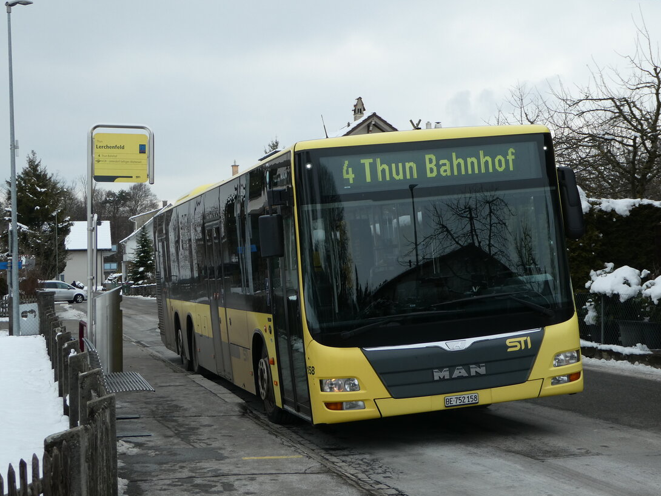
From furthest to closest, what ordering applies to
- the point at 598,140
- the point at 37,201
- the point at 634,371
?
the point at 37,201, the point at 598,140, the point at 634,371

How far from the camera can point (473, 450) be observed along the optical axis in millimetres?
8272

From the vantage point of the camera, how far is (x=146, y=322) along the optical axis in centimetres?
3713

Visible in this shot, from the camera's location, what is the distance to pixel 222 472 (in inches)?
302

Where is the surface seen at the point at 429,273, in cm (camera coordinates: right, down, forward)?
(90, 23, 837)

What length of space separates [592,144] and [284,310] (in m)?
17.8

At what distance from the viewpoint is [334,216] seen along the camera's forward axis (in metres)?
8.43

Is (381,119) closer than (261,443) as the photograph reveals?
No

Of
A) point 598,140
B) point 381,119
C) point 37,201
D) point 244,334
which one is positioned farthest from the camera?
point 37,201

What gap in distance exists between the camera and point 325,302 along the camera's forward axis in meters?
8.33

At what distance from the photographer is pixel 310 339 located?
27.4 feet

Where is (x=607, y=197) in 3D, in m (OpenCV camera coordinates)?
(7.67, -1.40, 25.28)

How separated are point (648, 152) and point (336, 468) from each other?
19195 millimetres

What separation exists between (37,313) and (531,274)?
2303cm

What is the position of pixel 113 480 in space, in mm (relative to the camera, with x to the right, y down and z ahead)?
(-1368, 1468, 5807)

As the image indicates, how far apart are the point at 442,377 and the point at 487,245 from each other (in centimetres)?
129

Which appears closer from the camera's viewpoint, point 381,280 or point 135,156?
point 381,280

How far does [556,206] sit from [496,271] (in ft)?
2.98

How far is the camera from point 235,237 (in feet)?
38.6

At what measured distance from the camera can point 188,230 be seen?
1576 cm

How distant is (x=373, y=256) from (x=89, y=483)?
386 cm

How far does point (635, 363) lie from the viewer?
48.5ft

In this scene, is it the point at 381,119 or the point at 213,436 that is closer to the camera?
the point at 213,436
